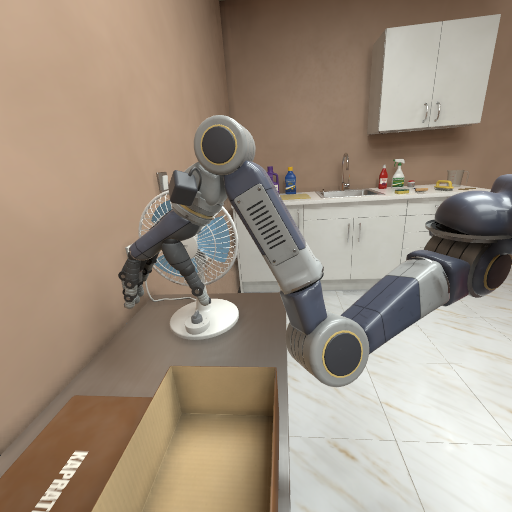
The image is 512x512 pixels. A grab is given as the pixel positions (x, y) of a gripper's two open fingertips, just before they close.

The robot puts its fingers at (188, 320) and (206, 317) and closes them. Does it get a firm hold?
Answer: Yes

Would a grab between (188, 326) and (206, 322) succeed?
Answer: No

